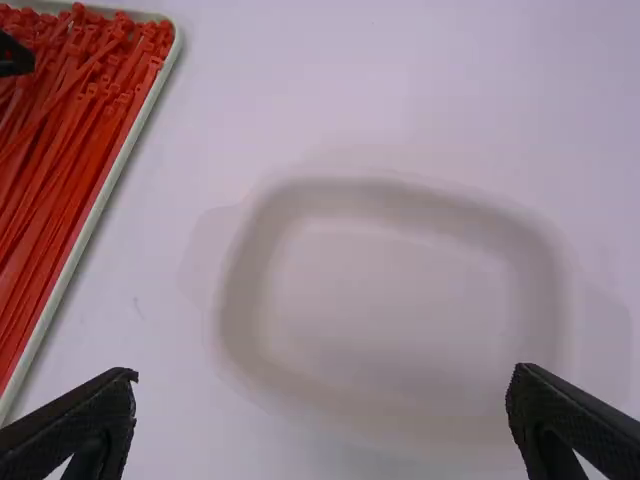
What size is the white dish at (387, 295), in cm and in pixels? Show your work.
Actual span ≈ 18.3 cm
Edges: (228, 268), (568, 356)
Span in the image = √((568 − 228)² + (356 − 268)²) = 351 px
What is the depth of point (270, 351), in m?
0.245
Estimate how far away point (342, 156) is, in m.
0.287
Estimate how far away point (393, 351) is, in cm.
23.6
